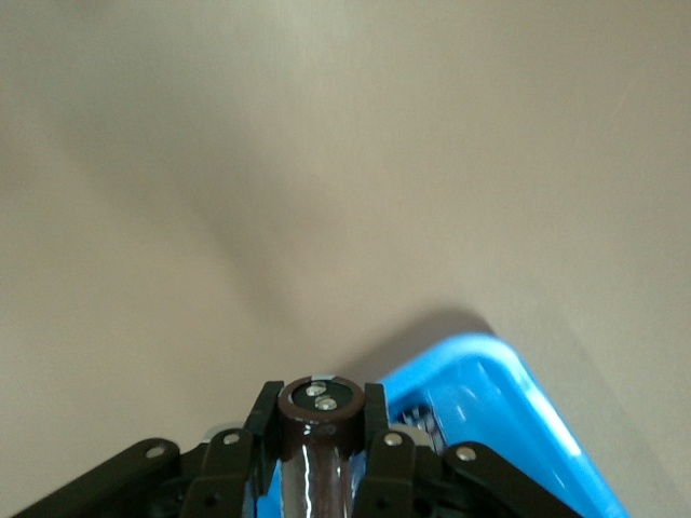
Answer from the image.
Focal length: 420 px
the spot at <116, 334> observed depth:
12.3 inches
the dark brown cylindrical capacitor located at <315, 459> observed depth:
5.3 inches
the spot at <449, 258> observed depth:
11.4 inches
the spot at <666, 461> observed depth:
11.9 inches
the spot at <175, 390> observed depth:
12.4 inches
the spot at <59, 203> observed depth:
11.8 inches
